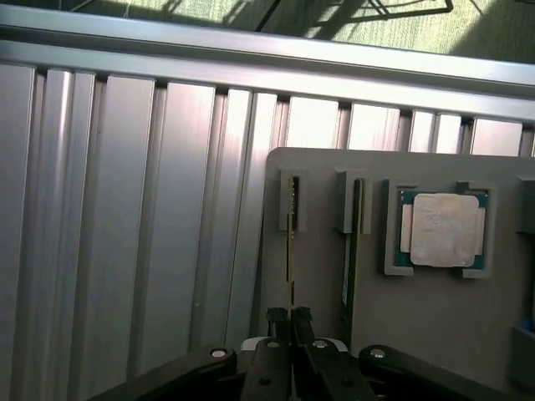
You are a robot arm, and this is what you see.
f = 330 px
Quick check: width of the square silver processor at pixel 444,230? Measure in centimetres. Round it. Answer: 4
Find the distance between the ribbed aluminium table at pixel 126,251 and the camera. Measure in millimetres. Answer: 216
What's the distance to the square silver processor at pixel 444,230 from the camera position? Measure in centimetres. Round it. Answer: 19
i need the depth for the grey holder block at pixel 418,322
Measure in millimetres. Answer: 208
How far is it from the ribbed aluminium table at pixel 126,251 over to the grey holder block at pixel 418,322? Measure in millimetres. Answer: 194
